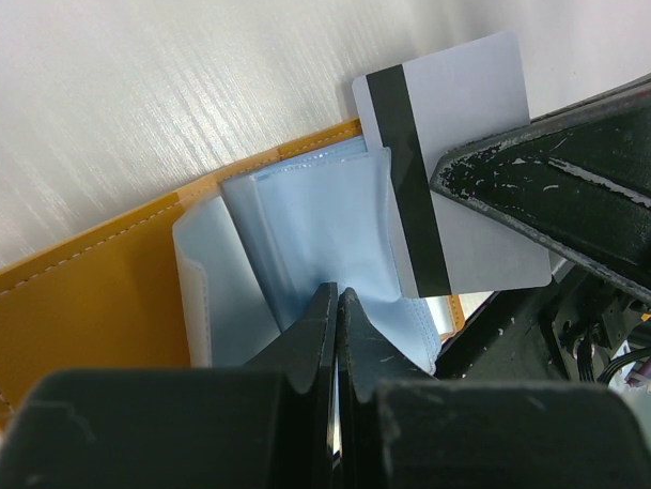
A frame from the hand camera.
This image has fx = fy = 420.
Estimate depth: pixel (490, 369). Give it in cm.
21 centimetres, roughly.
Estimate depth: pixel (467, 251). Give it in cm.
15 centimetres, roughly.
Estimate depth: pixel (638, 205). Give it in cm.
12 centimetres, roughly.
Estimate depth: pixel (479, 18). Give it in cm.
18 centimetres, roughly.
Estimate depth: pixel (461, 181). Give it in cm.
14 centimetres, roughly.
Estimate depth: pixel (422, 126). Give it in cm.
14 centimetres, roughly.
